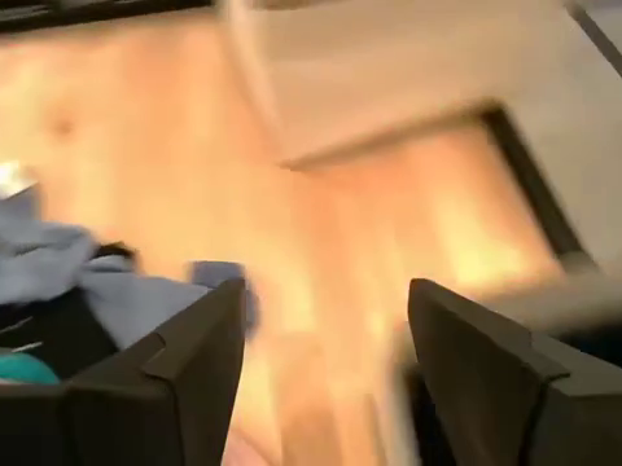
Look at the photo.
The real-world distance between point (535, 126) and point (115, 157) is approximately 51.0 centimeters.
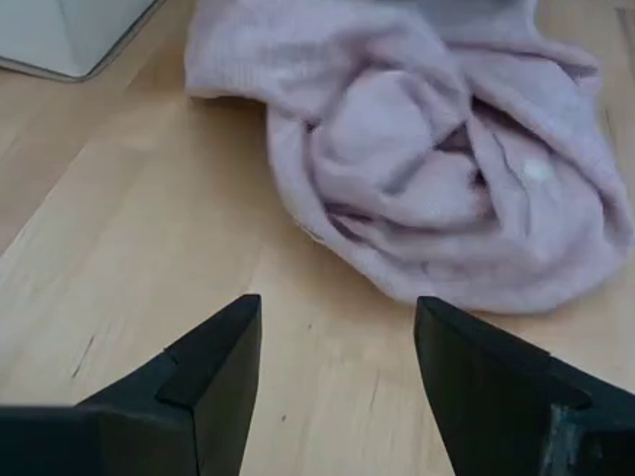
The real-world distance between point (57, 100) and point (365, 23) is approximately 24.0 centimeters.
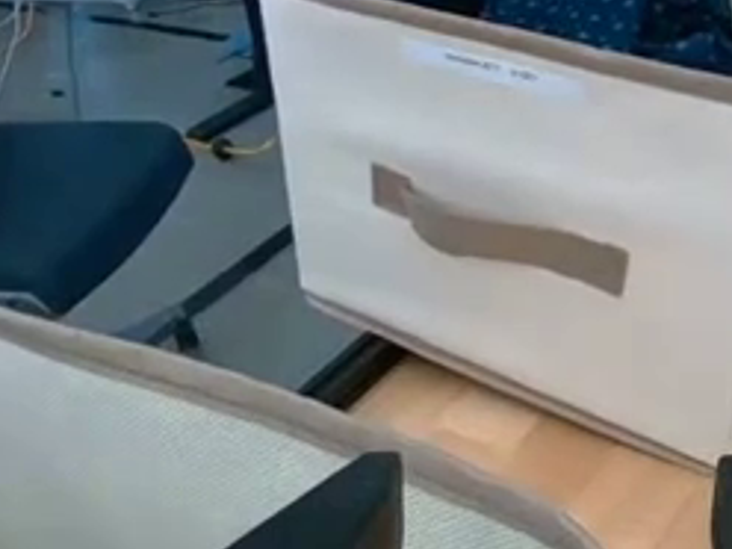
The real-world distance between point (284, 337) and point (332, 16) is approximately 190.0 centimeters.
